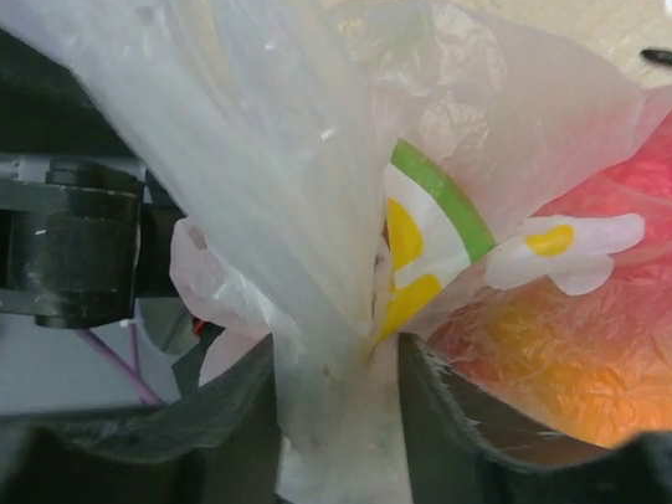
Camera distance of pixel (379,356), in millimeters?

134 millimeters

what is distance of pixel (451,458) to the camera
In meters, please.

0.075 meters

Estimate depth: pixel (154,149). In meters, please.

0.101 meters

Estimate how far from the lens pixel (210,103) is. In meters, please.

0.100 meters

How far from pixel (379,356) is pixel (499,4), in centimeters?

21.5 centimeters

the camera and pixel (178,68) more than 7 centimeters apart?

yes

